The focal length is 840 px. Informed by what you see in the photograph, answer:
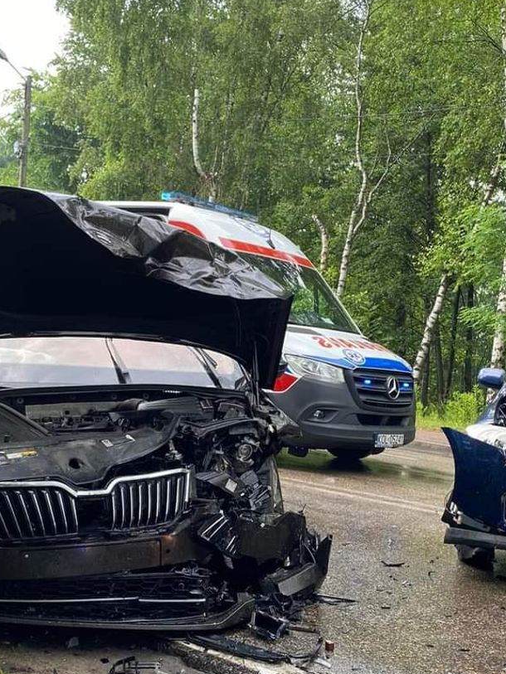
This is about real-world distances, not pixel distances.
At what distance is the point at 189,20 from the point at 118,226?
22.1 meters

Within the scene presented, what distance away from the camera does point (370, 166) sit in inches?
915

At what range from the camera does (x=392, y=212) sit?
24.9 meters

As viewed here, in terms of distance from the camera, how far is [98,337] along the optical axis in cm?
483

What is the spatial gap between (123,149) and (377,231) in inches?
322

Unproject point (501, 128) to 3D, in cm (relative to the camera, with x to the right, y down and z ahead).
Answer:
(536, -447, 1829)

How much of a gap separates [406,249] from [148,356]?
2136 centimetres

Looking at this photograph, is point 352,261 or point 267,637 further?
point 352,261

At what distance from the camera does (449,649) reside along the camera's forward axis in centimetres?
388

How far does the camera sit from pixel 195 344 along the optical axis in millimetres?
4945

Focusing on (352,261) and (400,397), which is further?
(352,261)

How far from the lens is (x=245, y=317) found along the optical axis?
485cm

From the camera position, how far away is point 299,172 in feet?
83.2

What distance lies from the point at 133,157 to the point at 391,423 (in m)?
19.6

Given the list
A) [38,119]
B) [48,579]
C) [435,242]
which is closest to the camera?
[48,579]

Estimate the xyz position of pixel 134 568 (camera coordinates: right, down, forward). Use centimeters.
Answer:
(-50, 98, 353)

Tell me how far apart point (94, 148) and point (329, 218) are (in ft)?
35.7

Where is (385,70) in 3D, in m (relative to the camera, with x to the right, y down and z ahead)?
(3.38, -6.72, 21.85)

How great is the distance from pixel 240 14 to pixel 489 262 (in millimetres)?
11894

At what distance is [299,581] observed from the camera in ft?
13.8

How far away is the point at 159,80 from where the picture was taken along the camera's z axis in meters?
25.2

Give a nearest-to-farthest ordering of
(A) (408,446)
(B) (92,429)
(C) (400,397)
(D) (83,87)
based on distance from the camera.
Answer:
(B) (92,429)
(C) (400,397)
(A) (408,446)
(D) (83,87)

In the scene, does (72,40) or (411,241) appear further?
(72,40)
